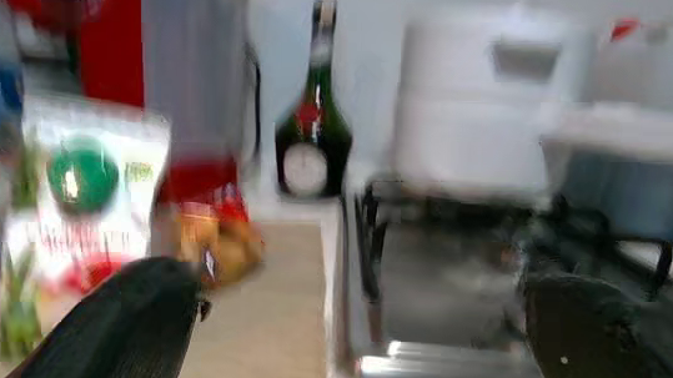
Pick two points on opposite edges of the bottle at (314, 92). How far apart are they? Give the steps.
Actual size ≈ 22.6 cm
Opposite edges: (314, 8), (314, 197)
Apparent size = 197 − 8 = 189 px
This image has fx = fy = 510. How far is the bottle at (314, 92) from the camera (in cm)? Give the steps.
Depth = focal length × actual size / apparent size = 510 × 22.6 / 189 = 61.0 cm
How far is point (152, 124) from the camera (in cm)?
23.9
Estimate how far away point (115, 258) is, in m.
0.223
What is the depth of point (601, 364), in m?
0.076
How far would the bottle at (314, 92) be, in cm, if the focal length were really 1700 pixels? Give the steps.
Depth = focal length × actual size / apparent size = 1700 × 22.6 / 189 = 203.3 cm
